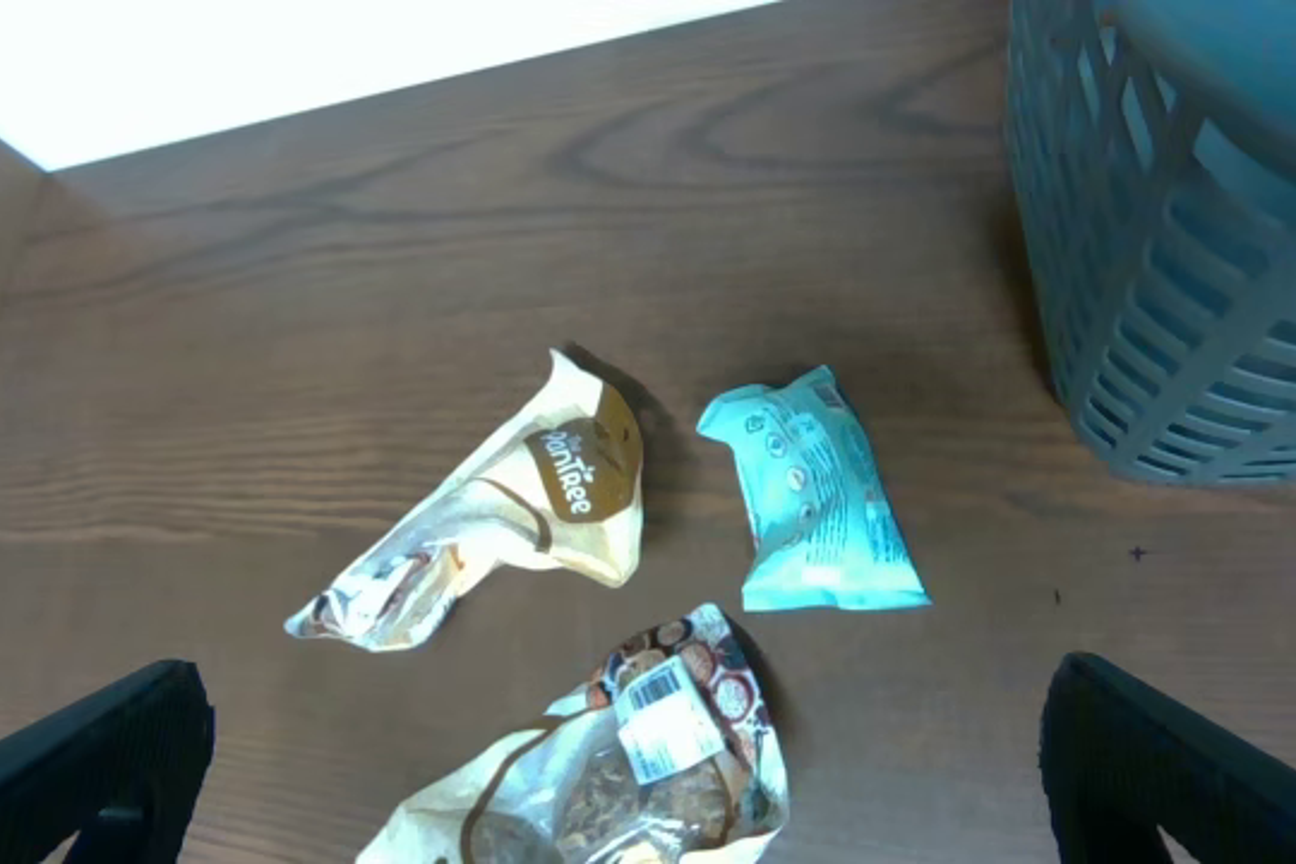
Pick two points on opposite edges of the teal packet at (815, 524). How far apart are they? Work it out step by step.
Actual size ≈ 10.6 cm
Endpoints: (778, 386), (838, 608)
Apparent size = √((838 − 778)² + (608 − 386)²) = 230 px
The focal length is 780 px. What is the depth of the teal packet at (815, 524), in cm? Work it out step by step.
Distance = focal length × actual size ÷ apparent size = 780 × 10.6 ÷ 230 = 35.9 cm
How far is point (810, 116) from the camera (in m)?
0.469
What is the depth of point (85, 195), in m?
0.686
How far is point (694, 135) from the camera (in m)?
0.491
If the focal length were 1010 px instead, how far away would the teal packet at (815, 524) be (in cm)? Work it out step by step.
Distance = focal length × actual size ÷ apparent size = 1010 × 10.6 ÷ 230 = 46.5 cm
